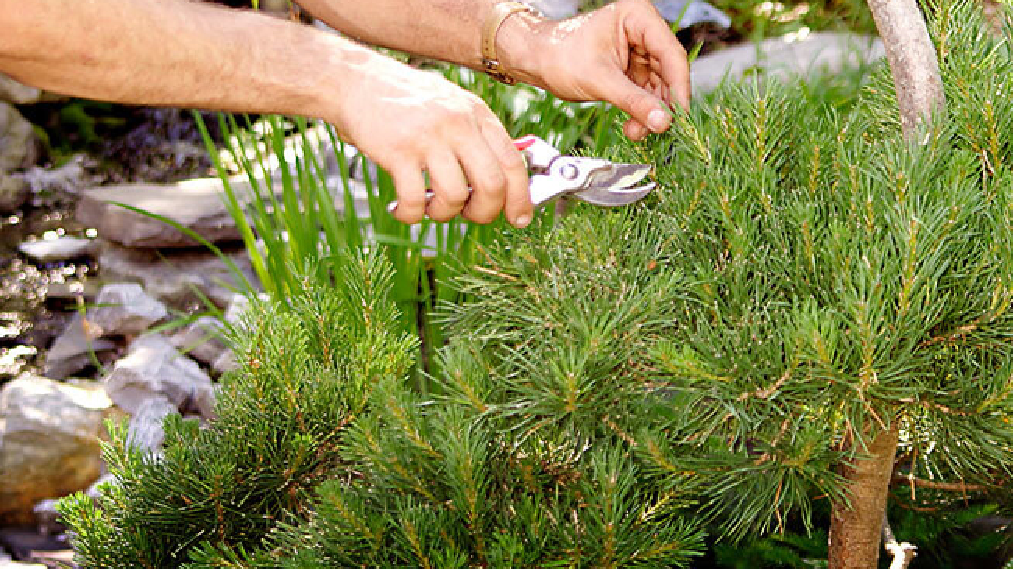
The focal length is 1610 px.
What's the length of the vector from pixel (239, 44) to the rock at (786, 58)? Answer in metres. 1.41
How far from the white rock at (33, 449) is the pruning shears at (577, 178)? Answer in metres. 1.24
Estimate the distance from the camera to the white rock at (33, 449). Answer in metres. 2.09
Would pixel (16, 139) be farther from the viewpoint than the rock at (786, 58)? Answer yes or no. Yes.
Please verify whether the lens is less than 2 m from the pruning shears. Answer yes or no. Yes.
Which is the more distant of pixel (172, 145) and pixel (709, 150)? pixel (172, 145)
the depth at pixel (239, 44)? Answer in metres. 1.14
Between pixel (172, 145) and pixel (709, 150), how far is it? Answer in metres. 2.45
